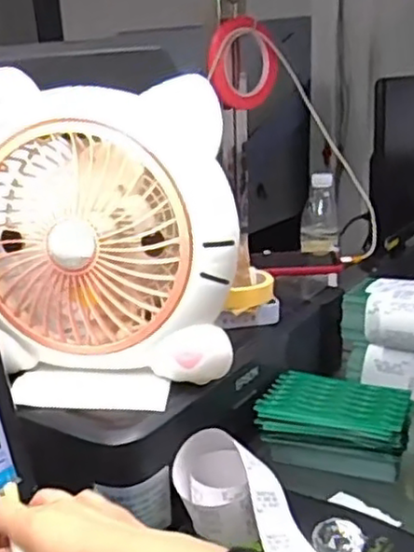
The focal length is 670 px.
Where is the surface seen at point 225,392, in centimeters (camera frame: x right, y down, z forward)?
(1.8, 11.5, 65.1)

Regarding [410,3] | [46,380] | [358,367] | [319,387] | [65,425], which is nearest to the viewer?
[65,425]

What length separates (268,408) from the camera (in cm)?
66.2

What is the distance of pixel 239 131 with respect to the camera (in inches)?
39.32

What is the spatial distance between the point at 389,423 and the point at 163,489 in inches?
8.73

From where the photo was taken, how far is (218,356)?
22.88 inches

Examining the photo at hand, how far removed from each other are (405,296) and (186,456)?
1.158ft

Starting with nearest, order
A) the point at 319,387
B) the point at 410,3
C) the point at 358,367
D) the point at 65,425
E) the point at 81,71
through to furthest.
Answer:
the point at 65,425 < the point at 319,387 < the point at 358,367 < the point at 410,3 < the point at 81,71

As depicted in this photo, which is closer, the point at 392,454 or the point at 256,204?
the point at 392,454

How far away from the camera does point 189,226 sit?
553 mm

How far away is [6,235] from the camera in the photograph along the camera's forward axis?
1.932ft

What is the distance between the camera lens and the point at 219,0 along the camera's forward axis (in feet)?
3.015

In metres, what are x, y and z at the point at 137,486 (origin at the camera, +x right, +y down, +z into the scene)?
(-0.058, 0.175, 0.542)

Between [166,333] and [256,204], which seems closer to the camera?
[166,333]

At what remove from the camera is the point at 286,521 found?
0.562 metres

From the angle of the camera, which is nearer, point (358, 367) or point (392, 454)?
point (392, 454)

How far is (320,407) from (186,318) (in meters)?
0.174

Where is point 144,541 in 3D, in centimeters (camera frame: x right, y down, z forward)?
(-3.8, 16.1, 39.3)

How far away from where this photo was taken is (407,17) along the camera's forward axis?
5.420ft

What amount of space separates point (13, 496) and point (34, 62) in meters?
1.587

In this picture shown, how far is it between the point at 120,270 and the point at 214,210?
9.4cm

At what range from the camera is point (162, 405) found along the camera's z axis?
563 millimetres

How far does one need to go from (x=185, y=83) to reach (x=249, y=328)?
0.278 metres
